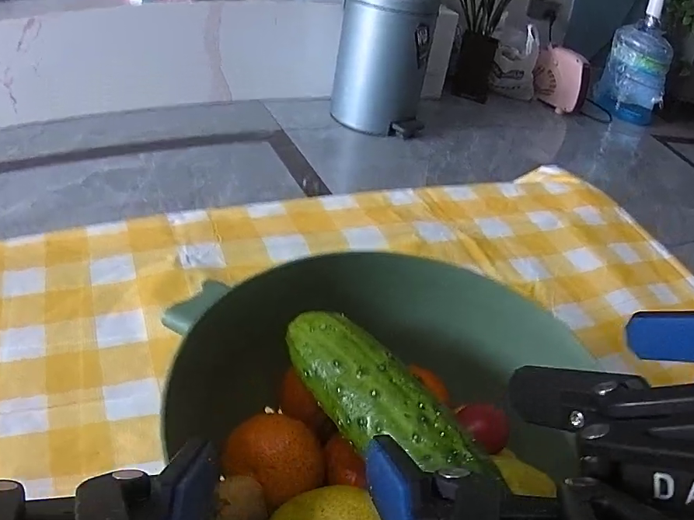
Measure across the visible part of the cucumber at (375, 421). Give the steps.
Physical size ~ 3.6 cm
Endpoints: (353, 444), (416, 379)
Size in the image = sqrt((416 - 353)**2 + (444 - 379)**2) = 91 px
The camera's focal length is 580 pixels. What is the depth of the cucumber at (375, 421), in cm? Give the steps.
Distance from the camera = focal length * physical size / size in the image = 580 * 3.6 / 91 = 22.9 cm
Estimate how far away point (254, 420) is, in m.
0.25
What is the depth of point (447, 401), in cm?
29.5
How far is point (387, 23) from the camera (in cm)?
131.7
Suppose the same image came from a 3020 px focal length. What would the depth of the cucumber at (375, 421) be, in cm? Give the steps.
Distance from the camera = focal length * physical size / size in the image = 3020 * 3.6 / 91 = 119.5 cm
